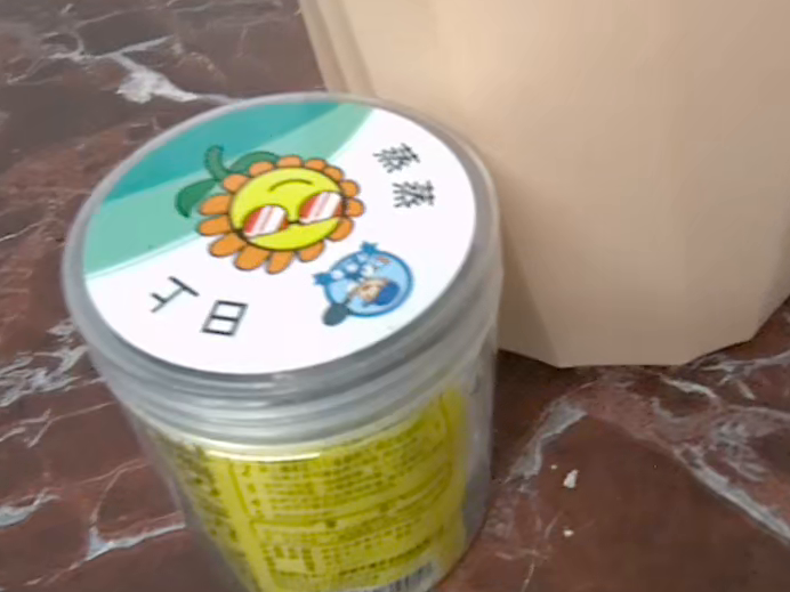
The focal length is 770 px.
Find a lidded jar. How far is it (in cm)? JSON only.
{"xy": [296, 381], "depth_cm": 12.7}
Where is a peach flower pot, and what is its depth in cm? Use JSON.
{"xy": [677, 25], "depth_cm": 13.8}
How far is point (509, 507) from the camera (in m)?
0.208
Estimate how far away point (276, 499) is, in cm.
15.0
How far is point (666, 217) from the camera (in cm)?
17.5
